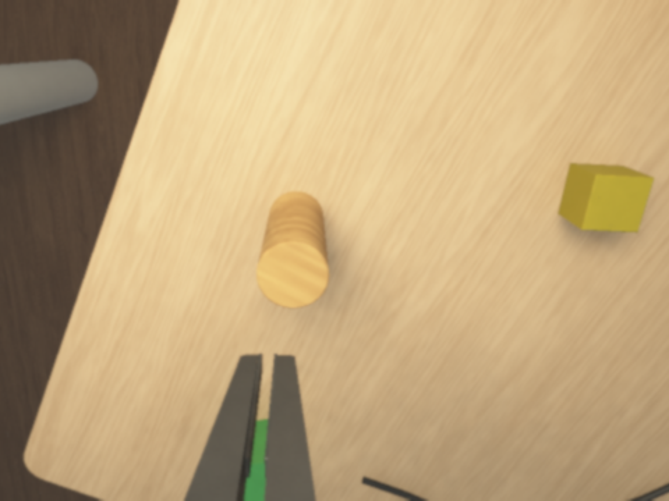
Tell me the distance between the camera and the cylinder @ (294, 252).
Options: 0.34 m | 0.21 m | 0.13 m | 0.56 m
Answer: 0.21 m
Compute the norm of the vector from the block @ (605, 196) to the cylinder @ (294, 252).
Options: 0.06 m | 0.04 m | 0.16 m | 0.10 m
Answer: 0.16 m
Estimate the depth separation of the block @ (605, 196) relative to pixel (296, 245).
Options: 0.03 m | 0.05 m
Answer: 0.05 m
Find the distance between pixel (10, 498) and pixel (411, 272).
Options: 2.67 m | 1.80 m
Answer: 1.80 m
